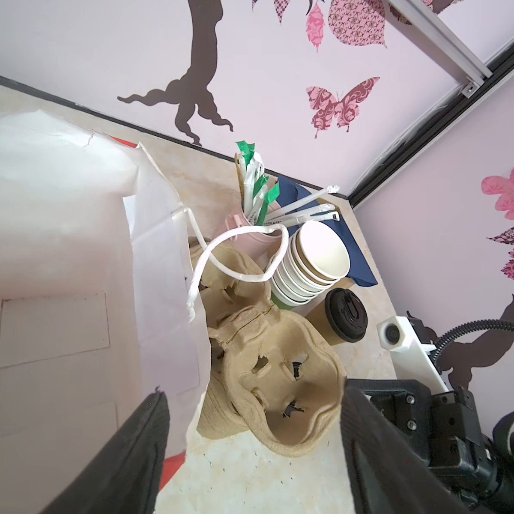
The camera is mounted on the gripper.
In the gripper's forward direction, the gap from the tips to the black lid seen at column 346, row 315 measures 32 centimeters.
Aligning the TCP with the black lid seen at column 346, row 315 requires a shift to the right.
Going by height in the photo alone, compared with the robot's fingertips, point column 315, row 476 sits lower.
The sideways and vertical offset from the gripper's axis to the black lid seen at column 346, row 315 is 16 centimeters to the right and 23 centimeters down.
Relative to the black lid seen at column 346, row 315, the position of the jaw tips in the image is lower.
